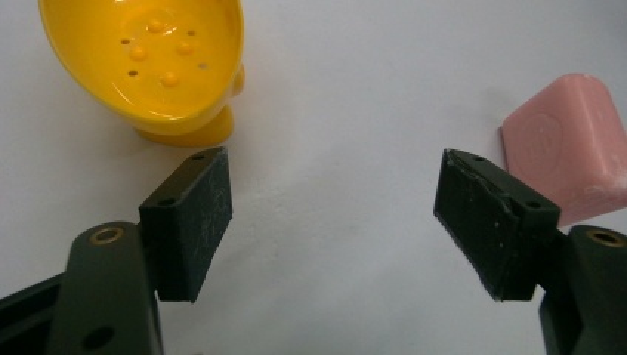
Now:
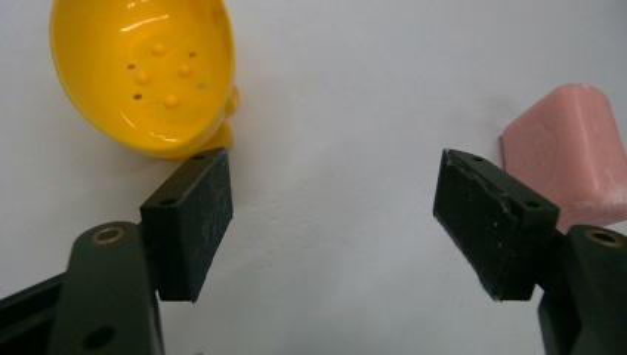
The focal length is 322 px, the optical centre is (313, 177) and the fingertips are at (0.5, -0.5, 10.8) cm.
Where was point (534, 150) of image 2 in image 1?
[537, 139]
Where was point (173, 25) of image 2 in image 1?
[171, 2]
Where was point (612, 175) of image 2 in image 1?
[619, 160]
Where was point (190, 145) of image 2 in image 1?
[191, 124]
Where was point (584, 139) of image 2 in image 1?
[590, 126]
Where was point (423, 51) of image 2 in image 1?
[422, 43]
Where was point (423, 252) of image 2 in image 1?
[422, 245]
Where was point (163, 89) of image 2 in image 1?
[161, 66]
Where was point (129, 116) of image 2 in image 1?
[125, 92]
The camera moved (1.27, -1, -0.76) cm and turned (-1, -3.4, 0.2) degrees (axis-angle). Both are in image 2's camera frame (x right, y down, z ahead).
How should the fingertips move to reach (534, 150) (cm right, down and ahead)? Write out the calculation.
Match in image 1: (537, 139)
Lens distortion: small
Without the rotation = (537, 139) rotated by (1, 3.4, -0.2) degrees = (567, 131)
Parallax in x = 567 - 534 = 33 px
Pixels from centre = 567 - 313 = 254 px
Depth = (focal length * move right - pixels from centre * move ahead) / parallax = (322 * 1.27 - 254 * (-0.76)) / 33 = (408.94 - (-193.04)) / 33 = 601.98 / 33 = 18.2 cm
Right of the camera = (x - centre x) * depth / focal length = (534 - 313) * 18.2 / 322 = 12.5 cm
Down from the camera = (y - centre y) * depth / focal length = (150 - 177) * 18.2 / 322 = -1.5 cm
Offset = (right, down, depth) - fingertips = (12.5, -1.5, 18.2) - (0.5, -0.5, 10.8) = (12.0, -1.0, 7.4) cm
Between the fingers? no
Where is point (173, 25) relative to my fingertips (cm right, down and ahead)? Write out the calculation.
Match in image 1: (171, 2)
Lens distortion: small
Without the rotation = (171, 2) rotated by (1, 3.4, -0.2) degrees = (191, -1)
Parallax in y = -1 - 25 = -26 px
Pixels from centre = -1 - 177 = -178 px
Depth = (focal length * move down - pixels from centre * move ahead) / parallax = (322 * (-1) - (-178) * (-0.76)) / (-26) = (-322 - 135.28) / (-26) = -457.28 / (-26) = 17.6 cm
Right of the camera = (x - centre x) * depth / focal length = (173 - 313) * 17.6 / 322 = -7.7 cm
Down from the camera = (y - centre y) * depth / focal length = (25 - 177) * 17.6 / 322 = -8.3 cm
Offset = (right, down, depth) - fingertips = (-7.7, -8.3, 17.6) - (0.5, -0.5, 10.8) = (-8.2, -7.8, 6.8) cm
Between the fingers? no
